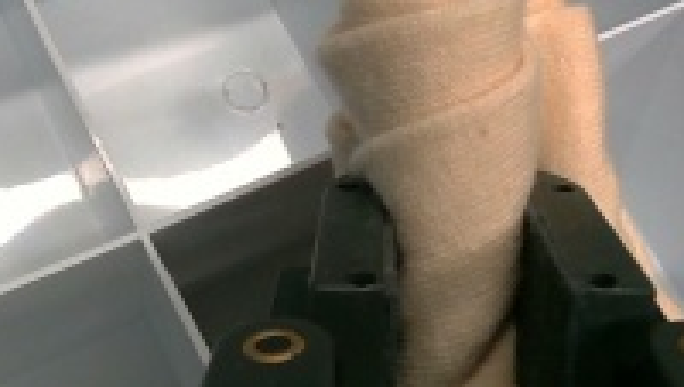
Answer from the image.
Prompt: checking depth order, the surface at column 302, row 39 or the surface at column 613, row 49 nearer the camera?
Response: surface at column 613, row 49

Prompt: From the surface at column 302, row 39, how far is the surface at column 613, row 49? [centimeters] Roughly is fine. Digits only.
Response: 7

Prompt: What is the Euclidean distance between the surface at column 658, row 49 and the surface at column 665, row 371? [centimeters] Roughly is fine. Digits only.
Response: 12

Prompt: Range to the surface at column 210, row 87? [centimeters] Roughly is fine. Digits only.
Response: 18

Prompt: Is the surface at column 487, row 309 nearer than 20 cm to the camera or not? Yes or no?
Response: yes

